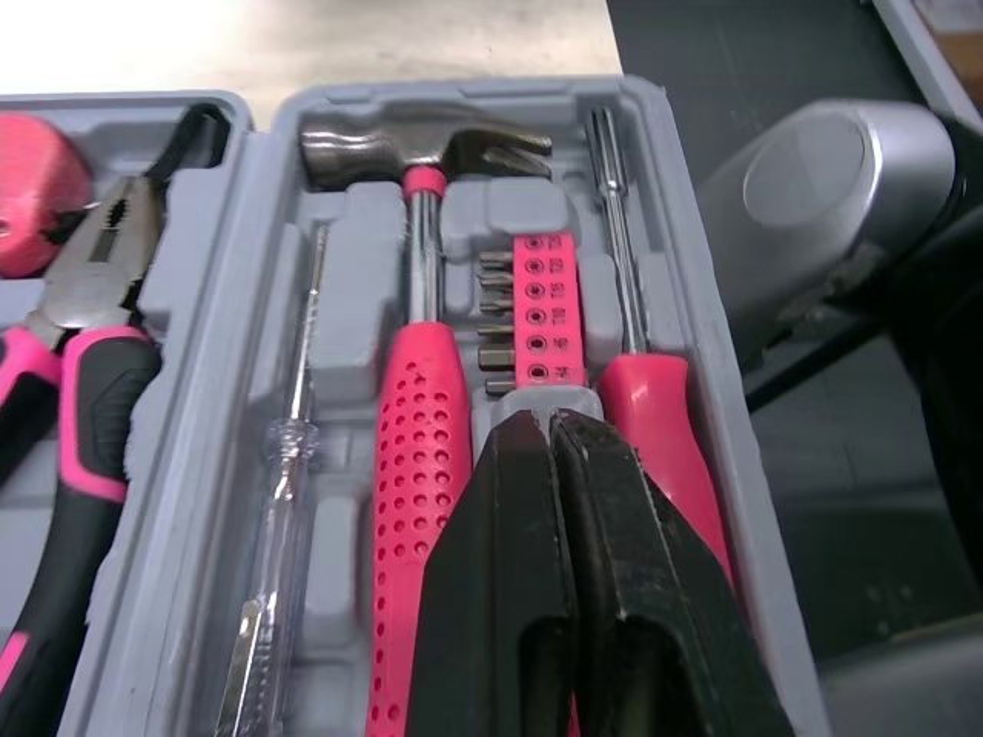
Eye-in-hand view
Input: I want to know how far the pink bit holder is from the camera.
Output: Close to 15.1 cm.
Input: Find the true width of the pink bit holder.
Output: 1.6 cm wide.
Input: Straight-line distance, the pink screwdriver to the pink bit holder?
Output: Straight line: 4.7 cm.
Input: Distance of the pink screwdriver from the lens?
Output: Its depth is about 12.9 cm.
